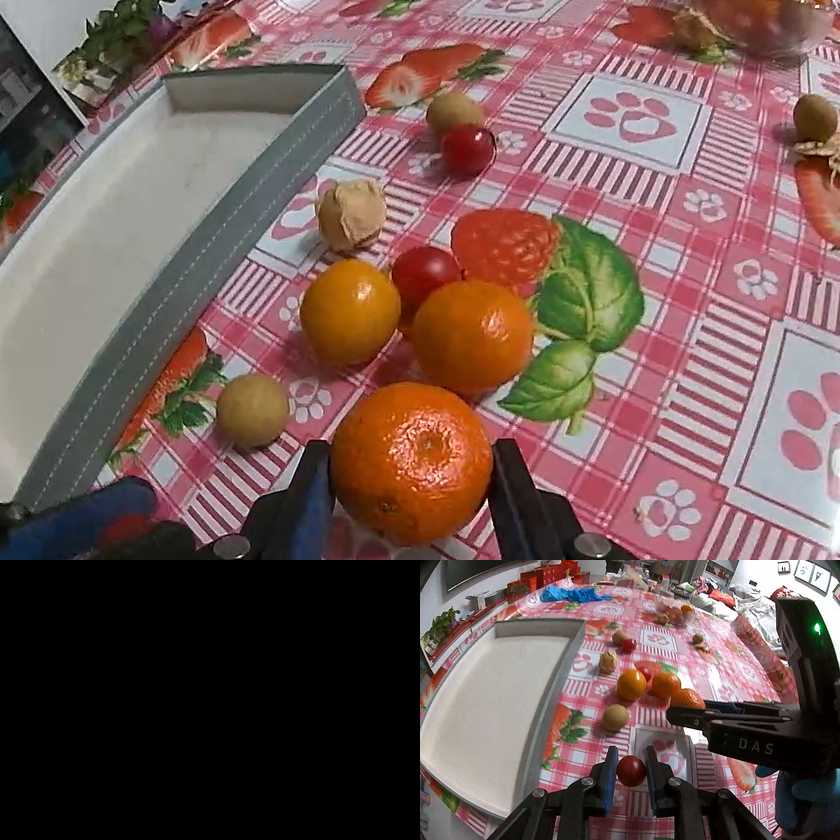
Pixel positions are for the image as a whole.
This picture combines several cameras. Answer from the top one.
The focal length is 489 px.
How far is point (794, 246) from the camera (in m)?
0.150
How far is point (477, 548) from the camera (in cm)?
13.4
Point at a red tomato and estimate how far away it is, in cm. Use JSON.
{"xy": [425, 270], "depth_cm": 16.9}
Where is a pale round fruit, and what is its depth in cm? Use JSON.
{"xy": [252, 410], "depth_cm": 15.7}
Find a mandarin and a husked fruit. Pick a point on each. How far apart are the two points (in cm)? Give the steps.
Mandarin: at (412, 463), depth ~ 10.1 cm
Husked fruit: at (350, 214), depth ~ 19.0 cm
Offset in the image plane ~ 7.9 cm
Depth offset = 19.0 - 10.1 = 8.9 cm
Straight-line distance = sqrt(offset in the image plane**2 + depth offset**2) = sqrt(7.9**2 + 8.9**2) = 11.9 cm
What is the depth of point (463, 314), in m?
0.142
